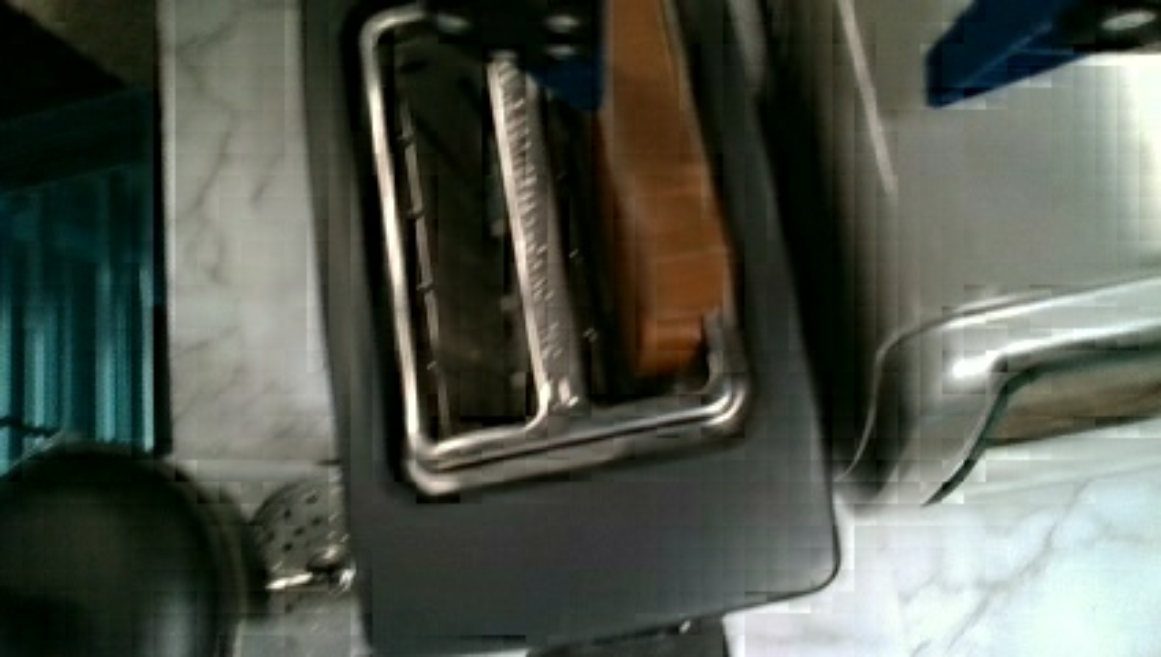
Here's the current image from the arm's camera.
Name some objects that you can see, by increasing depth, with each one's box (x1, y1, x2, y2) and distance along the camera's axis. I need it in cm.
metal tray: [758, 0, 1161, 504], 19.3 cm
black pan: [0, 443, 266, 657], 22.8 cm
metal strainer: [252, 479, 356, 613], 37.6 cm
teal dish rack: [0, 90, 167, 474], 48.4 cm

